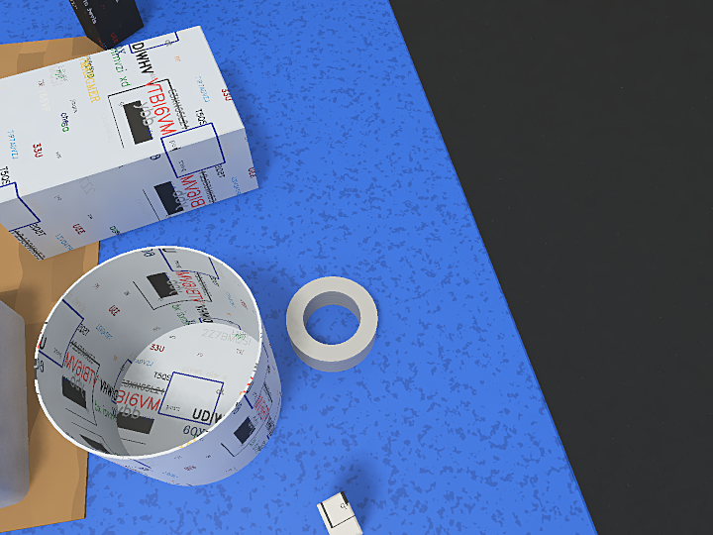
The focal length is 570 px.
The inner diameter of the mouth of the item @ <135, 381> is 3.5 inches.
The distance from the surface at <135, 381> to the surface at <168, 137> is 5.4 inches.
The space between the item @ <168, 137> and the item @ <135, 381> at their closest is 2.9 inches.
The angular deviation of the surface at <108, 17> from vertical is 0°.
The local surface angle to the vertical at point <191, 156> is 0°.
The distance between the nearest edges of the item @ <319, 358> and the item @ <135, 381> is 0.5 inches.
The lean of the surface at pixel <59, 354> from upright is 0°.
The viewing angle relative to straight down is 28°.
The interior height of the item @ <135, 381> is 3.4 inches.
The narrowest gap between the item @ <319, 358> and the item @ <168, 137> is 3.3 inches.
